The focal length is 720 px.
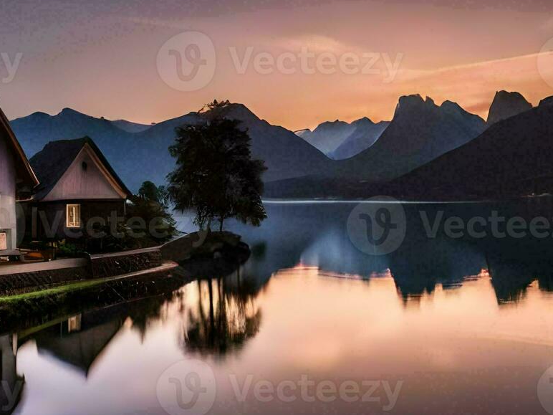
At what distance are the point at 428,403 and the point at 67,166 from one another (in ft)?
106

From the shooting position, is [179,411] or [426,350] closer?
[179,411]

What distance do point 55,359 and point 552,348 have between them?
16.9 metres

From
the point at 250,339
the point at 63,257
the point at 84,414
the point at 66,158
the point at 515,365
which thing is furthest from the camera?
the point at 66,158

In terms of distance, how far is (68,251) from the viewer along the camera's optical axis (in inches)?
1463

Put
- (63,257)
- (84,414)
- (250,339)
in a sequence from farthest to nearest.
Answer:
(63,257)
(250,339)
(84,414)

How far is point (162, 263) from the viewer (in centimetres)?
4547

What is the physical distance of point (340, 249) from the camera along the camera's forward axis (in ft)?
258

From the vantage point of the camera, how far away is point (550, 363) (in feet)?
75.0

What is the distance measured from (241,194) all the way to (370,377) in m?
42.9

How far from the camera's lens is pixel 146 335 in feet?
91.7

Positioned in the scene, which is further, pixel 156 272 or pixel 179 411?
pixel 156 272

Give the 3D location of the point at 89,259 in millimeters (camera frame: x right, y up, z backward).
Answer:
(-9400, -2589, -35557)

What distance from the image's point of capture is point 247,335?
96.3ft

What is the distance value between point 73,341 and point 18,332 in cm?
224

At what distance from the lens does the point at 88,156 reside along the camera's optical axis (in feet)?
154

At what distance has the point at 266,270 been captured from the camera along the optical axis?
185ft

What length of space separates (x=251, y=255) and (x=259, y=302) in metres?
31.3

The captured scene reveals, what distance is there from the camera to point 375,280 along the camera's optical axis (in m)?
49.2

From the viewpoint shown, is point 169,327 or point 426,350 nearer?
point 426,350

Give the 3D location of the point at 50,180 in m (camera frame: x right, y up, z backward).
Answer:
(-14.18, 1.70, -44.59)

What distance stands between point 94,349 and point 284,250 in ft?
172

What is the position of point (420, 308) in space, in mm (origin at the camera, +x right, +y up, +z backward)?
(7183, -5066, -36178)
